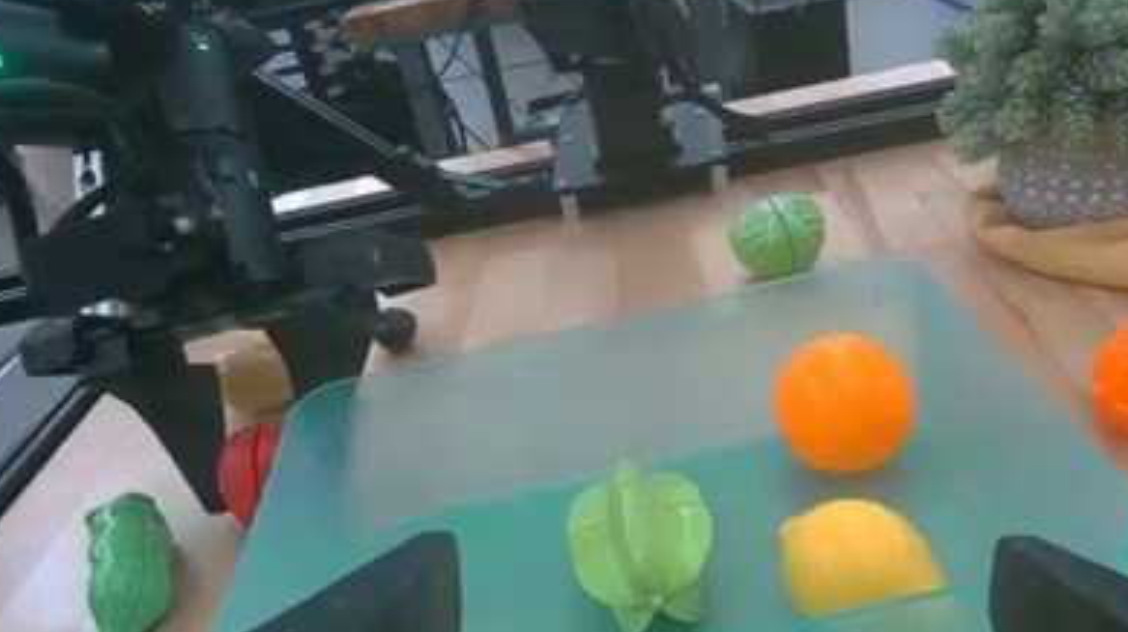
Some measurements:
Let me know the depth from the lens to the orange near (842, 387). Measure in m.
Somewhere near 0.350 meters.
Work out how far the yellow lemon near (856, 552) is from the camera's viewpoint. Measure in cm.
Roughly 29.1 centimeters.
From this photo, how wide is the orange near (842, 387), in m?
I'd say 0.051 meters.
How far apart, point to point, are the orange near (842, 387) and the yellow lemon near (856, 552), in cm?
Somewhere around 8.0 centimeters.
